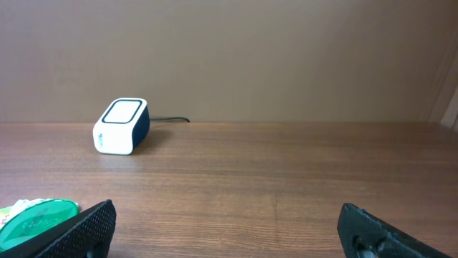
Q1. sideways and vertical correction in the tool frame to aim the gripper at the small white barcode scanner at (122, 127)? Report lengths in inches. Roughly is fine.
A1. The gripper should go 9in left and 5in down.

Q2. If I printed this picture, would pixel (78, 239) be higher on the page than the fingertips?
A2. No.

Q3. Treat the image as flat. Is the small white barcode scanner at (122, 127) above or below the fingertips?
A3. In the image, the small white barcode scanner at (122, 127) is above the fingertips.

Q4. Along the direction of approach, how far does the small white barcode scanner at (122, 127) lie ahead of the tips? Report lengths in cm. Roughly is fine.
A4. Approx. 36cm.

